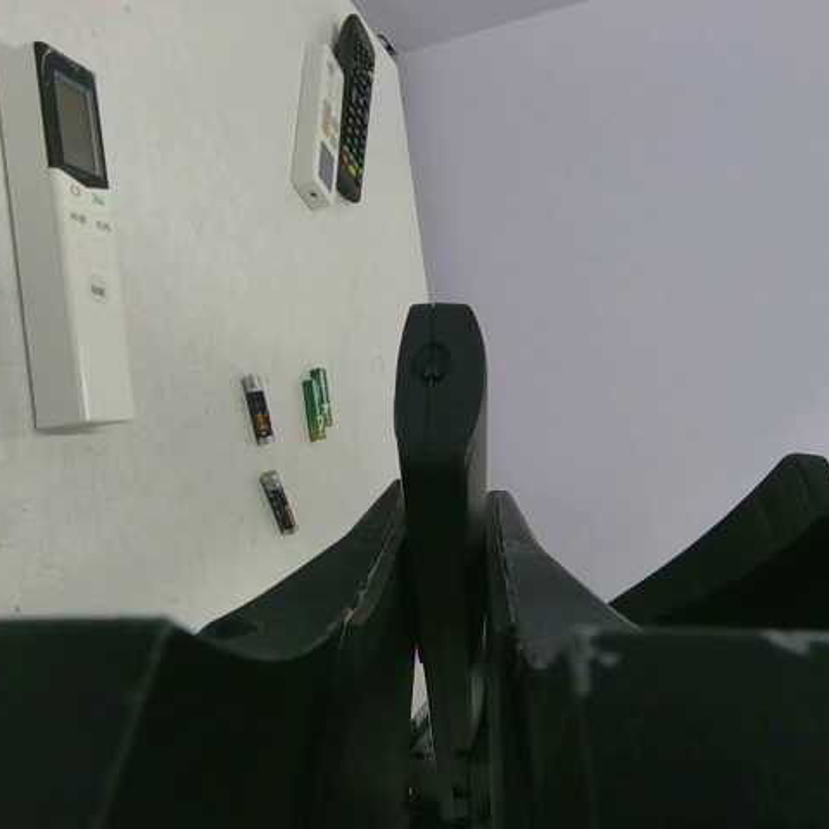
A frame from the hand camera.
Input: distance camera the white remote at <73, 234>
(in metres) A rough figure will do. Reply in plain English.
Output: Looking through the camera, the white remote at <73, 234> is about 0.26 metres away.
